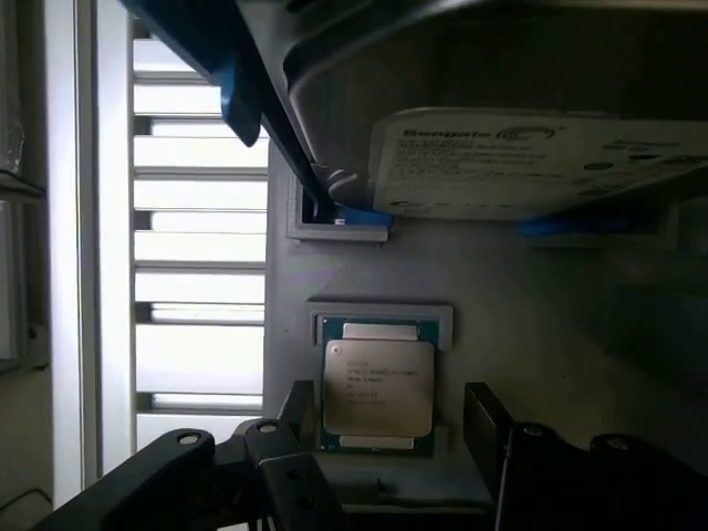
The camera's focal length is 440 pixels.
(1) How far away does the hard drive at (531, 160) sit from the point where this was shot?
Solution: Approx. 7.9cm.
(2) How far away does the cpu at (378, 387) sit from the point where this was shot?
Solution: Approx. 16.6cm.
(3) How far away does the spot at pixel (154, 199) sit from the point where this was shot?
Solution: Approx. 18.8cm.
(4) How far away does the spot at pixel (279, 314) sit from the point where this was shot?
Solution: Approx. 18.0cm.
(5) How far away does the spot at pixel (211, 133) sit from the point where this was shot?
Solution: Approx. 18.5cm.
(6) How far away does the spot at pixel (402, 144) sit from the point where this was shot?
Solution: Approx. 7.2cm.
